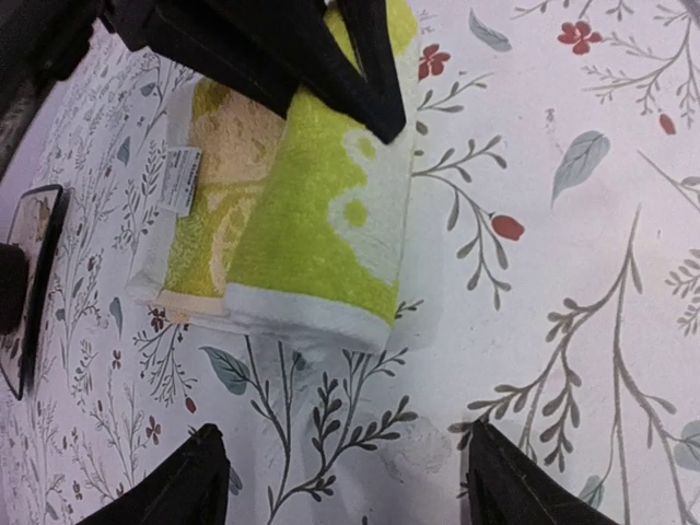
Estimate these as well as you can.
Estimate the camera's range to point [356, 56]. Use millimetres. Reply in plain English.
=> The depth of point [356, 56] is 106 millimetres.
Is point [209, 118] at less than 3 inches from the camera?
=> Nope
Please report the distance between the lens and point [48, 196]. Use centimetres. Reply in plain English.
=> Point [48, 196] is at a depth of 28.9 centimetres.
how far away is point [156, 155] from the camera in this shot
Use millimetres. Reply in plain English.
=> The distance from the camera to point [156, 155] is 217 millimetres.
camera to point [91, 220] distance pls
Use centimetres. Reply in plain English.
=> The distance between the lens and point [91, 220] is 24.8 centimetres.
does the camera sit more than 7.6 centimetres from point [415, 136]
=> Yep
